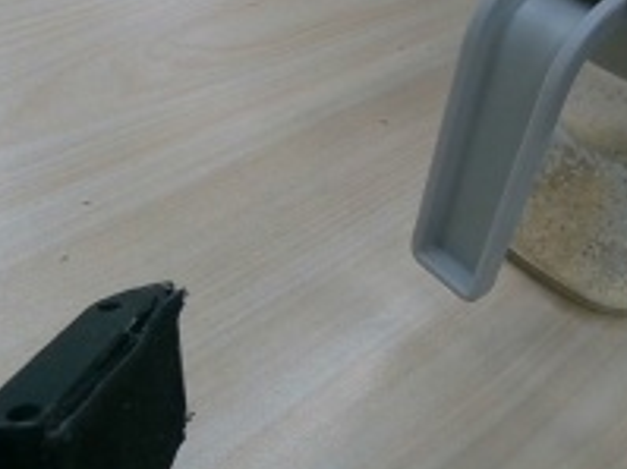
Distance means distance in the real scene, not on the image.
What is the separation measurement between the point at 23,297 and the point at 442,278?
0.357 ft

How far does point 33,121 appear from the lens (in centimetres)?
23.5

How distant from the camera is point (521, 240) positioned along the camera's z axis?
0.187 metres

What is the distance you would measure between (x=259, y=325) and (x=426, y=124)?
10.3 cm

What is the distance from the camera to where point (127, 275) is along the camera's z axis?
0.625ft

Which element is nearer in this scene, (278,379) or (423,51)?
(278,379)

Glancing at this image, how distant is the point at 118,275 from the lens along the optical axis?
0.190 metres

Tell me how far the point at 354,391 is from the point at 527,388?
0.044 metres

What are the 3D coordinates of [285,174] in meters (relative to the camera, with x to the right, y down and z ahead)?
(-0.008, -0.019, 0.221)

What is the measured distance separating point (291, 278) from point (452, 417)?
0.193 ft

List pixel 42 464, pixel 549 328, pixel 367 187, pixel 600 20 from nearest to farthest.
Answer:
pixel 42 464 < pixel 600 20 < pixel 549 328 < pixel 367 187

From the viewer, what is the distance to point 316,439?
6.18 inches

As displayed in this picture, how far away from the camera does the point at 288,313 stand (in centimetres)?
18.2

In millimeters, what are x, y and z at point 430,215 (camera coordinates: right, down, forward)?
(27, -4, 155)

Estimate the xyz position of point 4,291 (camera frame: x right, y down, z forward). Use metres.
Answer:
(-0.080, 0.015, 0.186)

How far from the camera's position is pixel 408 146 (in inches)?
9.16

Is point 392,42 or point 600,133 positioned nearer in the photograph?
point 600,133

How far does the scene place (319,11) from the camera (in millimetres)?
293

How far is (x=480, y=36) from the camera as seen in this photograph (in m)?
0.128

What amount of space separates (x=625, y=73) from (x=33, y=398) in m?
0.123

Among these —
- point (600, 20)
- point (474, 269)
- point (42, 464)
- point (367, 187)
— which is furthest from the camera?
point (367, 187)

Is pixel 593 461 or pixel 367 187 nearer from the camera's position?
pixel 593 461

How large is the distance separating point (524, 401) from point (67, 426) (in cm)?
12.6
